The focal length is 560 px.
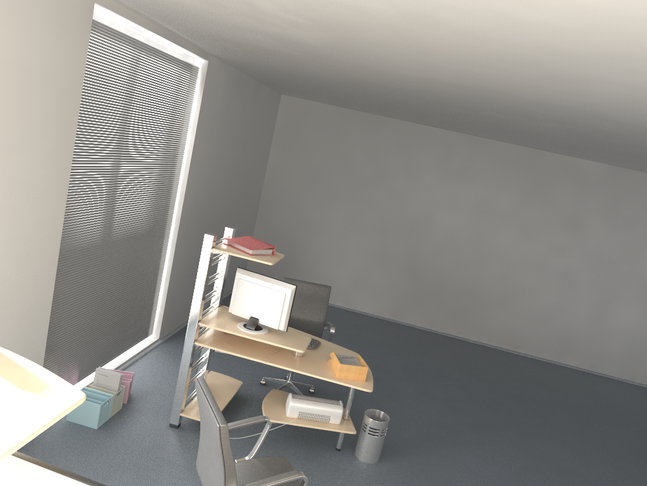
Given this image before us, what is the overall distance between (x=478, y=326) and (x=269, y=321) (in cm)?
504

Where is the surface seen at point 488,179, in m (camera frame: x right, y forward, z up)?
(2.40, 8.17, 0.93)

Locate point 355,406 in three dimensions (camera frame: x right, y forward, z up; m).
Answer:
(0.31, 5.47, -1.59)

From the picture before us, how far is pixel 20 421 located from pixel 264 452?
9.99 feet

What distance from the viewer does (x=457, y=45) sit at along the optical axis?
2.74 metres

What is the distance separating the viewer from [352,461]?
449 centimetres

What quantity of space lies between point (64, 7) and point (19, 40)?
0.41 meters

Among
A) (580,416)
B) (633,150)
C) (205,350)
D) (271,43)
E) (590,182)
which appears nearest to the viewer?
(271,43)

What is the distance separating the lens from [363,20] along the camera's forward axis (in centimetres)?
267

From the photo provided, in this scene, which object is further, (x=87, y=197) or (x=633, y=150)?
(x=633, y=150)

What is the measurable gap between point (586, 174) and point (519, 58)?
5.93 m

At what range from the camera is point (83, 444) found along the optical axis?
3.93 meters

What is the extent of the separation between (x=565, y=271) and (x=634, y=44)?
663 centimetres

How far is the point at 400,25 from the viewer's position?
2.60 m

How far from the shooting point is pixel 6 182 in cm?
309

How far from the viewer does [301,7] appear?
2.69 m

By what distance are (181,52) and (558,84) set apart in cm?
341

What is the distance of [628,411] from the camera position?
706cm

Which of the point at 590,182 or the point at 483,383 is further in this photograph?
the point at 590,182

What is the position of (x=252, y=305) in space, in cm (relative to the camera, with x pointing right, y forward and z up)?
(-55, 436, -49)

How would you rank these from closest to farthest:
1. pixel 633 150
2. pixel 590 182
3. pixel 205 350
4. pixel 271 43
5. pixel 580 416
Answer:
pixel 271 43, pixel 205 350, pixel 633 150, pixel 580 416, pixel 590 182

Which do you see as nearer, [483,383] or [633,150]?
[633,150]

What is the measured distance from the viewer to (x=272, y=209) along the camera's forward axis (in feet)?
28.6
